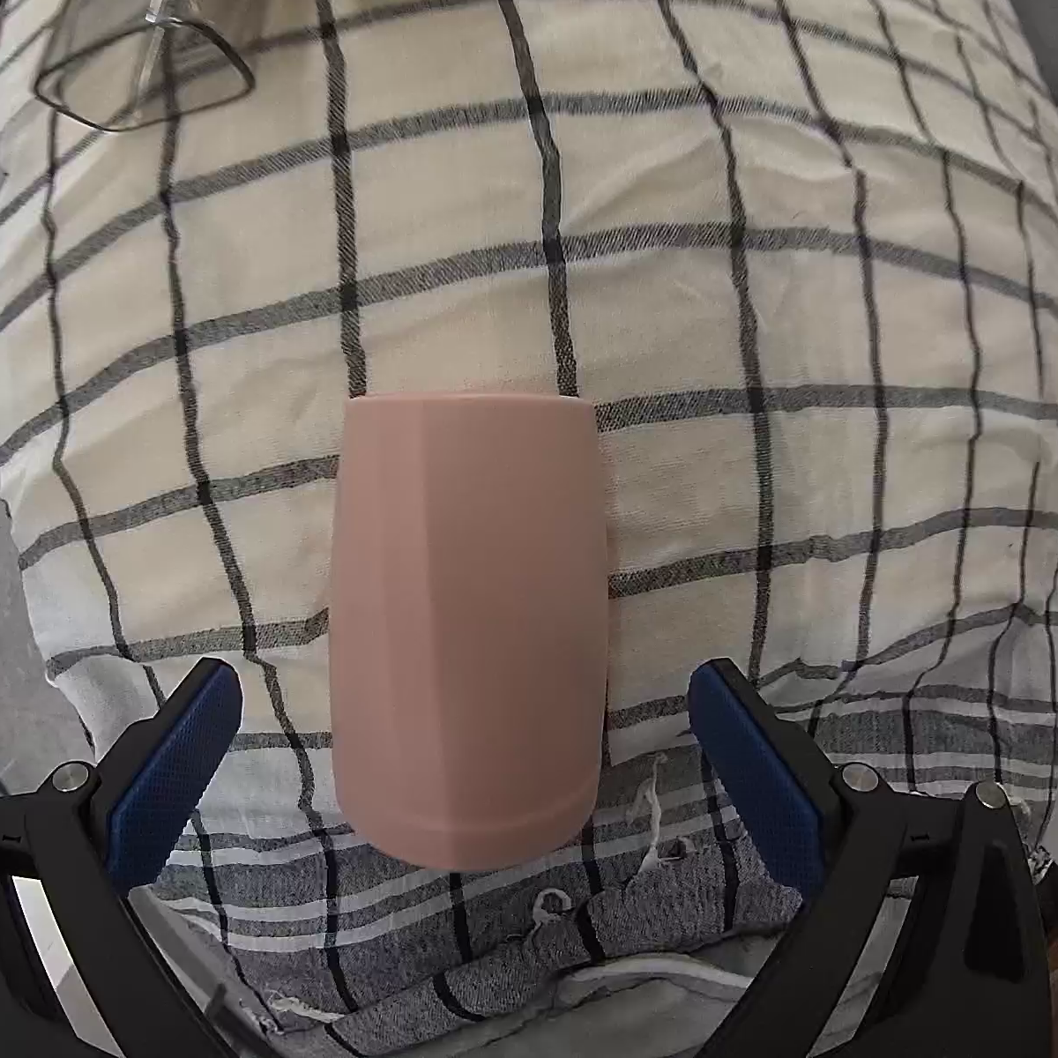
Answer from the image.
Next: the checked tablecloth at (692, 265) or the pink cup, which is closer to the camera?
The pink cup.
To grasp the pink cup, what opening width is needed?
Approx. 64 mm.
